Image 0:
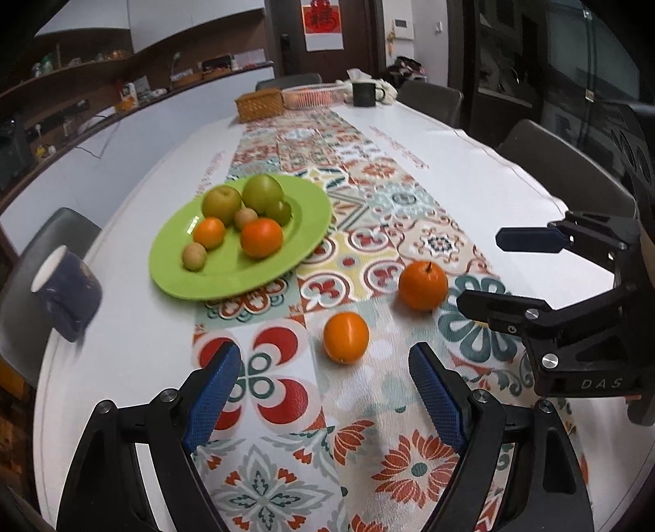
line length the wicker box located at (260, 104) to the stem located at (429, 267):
82.8cm.
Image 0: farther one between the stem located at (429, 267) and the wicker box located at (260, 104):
The wicker box.
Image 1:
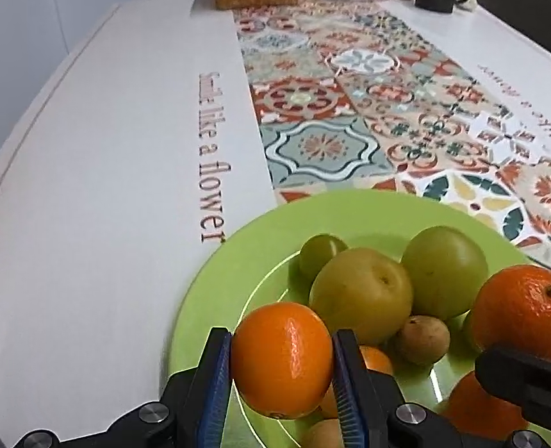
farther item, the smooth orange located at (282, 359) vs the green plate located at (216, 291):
The green plate.
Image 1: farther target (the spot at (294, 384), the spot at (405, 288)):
The spot at (405, 288).
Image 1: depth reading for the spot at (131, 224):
27.3cm.
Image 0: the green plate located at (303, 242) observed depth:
23.2cm.
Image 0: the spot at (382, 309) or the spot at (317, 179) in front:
The spot at (382, 309).
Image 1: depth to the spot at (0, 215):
28.9cm.
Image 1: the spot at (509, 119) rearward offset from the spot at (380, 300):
20.3cm.
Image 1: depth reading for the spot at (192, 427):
7.1cm.
